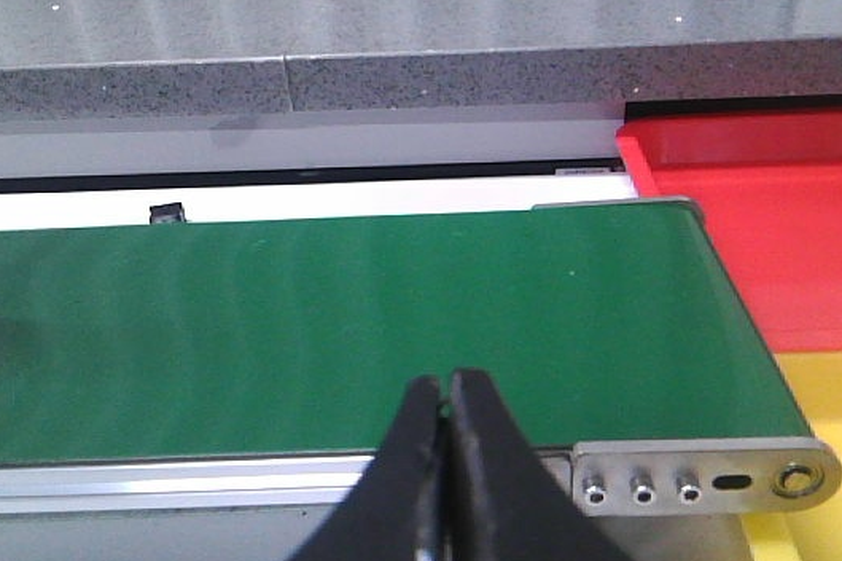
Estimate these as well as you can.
1. Before grasping, the arm should get the red tray located at column 828, row 203 into the image centre. Should the camera yaw left or right?
right
2. On which side of the green conveyor belt located at column 214, row 338, left or right as the camera sees it, should a brace go so it doesn't tip when the gripper pushes it sideways?
left
3. Is the strip of image to the left of the red tray located at column 828, row 203 narrower than the strip to its right?
no
